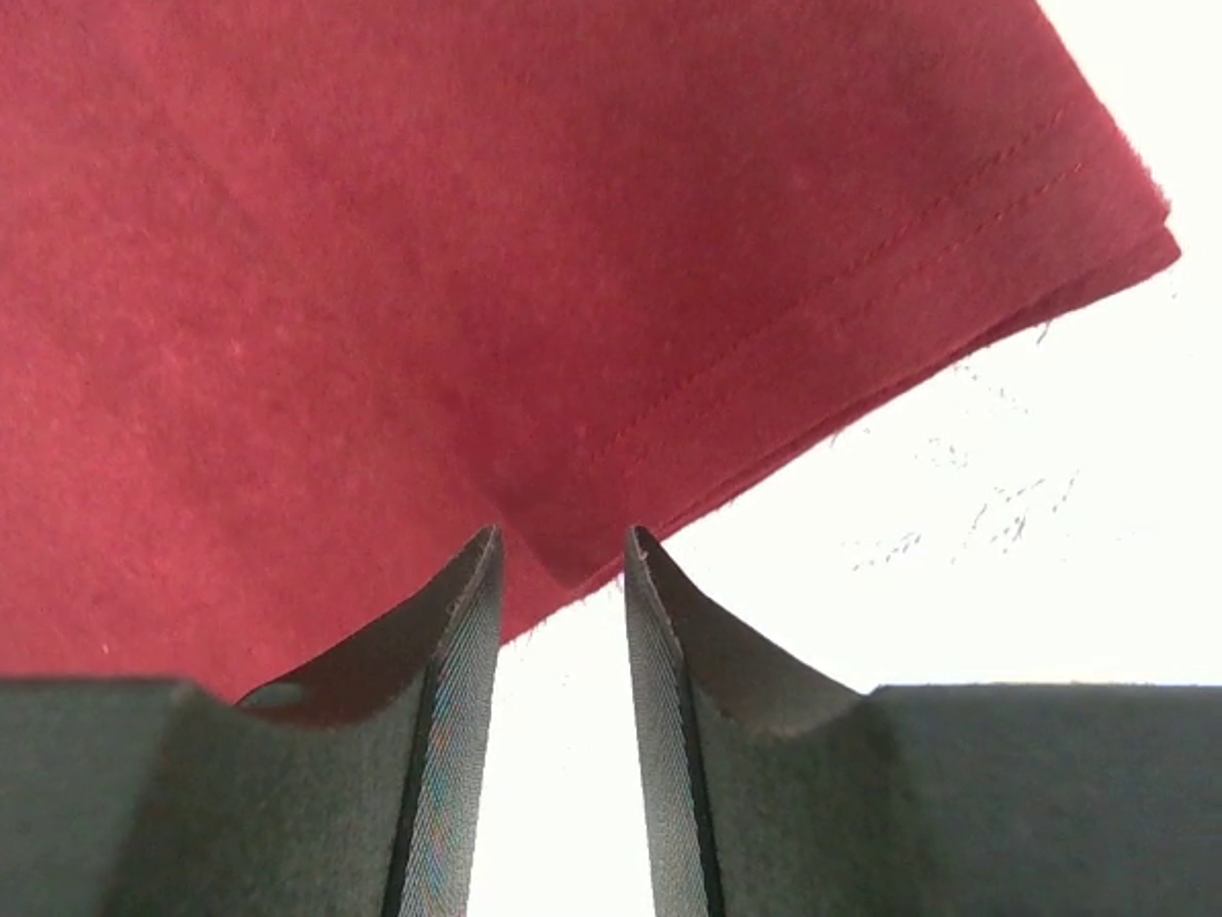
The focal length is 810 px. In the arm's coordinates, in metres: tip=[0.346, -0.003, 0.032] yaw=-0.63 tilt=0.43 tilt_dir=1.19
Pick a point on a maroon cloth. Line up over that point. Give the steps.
Maroon cloth: pixel (336, 252)
Going straight down, the gripper lands at: (573, 481)
Offset right in the image ≈ -0.045 m
Offset up in the image ≈ 0.046 m
Image right, in the arm's axes = (cos(yaw), sin(yaw)) = (cos(-0.63), sin(-0.63)) = (0.808, -0.589)
Image up, in the arm's axes = (-sin(yaw), cos(yaw)) = (0.589, 0.808)
Move = offset right × image right + offset up × image up = -0.045 × (0.808, -0.589) + 0.046 × (0.589, 0.808) = (-0.009, 0.064) m
Goal = tip + move = (0.346, -0.003) + (-0.009, 0.064) = (0.337, 0.061) m
Distance to move = √((-0.009)² + 0.064²) = 0.065 m
Lined up before the move (within 0.02 m)? 0.065 ≥ 0.02, so no
